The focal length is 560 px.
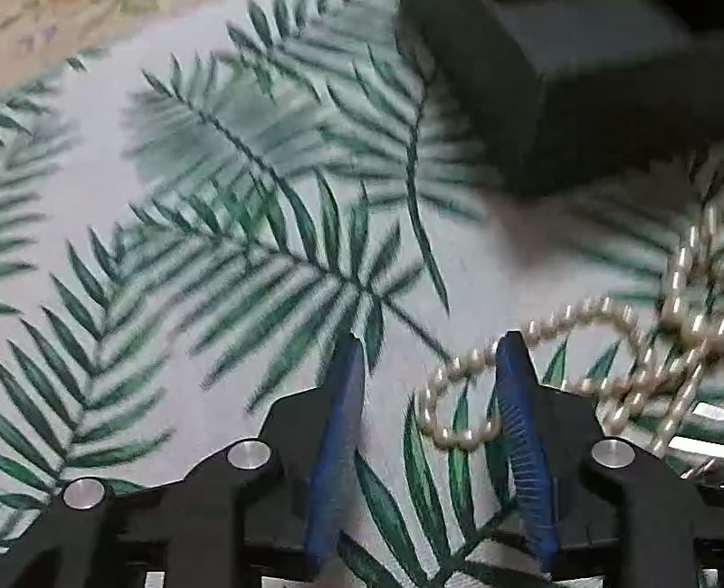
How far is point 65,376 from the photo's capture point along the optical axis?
15.9 cm

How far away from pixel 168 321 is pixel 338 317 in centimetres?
5.3

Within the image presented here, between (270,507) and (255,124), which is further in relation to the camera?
(255,124)

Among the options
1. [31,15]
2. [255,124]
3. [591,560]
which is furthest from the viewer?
[31,15]

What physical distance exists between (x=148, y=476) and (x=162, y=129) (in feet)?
0.434

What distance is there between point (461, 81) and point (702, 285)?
0.354ft

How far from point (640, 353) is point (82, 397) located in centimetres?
16.4

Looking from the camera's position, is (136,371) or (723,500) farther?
(136,371)

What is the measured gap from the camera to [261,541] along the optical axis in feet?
0.241

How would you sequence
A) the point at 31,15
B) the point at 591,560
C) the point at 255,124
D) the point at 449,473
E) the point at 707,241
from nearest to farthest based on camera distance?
the point at 591,560, the point at 449,473, the point at 707,241, the point at 255,124, the point at 31,15

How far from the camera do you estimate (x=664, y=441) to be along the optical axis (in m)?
0.129

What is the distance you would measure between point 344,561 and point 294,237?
97mm

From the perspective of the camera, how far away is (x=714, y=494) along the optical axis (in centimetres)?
6.9

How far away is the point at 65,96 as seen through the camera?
0.225 m

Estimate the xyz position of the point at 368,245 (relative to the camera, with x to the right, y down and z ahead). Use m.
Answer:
(0.002, -0.015, 0.170)

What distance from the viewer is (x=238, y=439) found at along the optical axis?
14.5cm

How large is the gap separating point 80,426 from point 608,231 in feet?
0.569

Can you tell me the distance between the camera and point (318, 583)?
12.5 centimetres

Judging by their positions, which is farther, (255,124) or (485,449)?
(255,124)

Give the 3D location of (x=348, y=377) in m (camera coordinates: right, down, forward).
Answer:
(-0.003, 0.017, 0.112)

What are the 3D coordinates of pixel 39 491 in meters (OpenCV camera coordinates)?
(-0.098, 0.063, 0.141)

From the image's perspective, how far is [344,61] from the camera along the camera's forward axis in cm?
21.3

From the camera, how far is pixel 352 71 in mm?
209
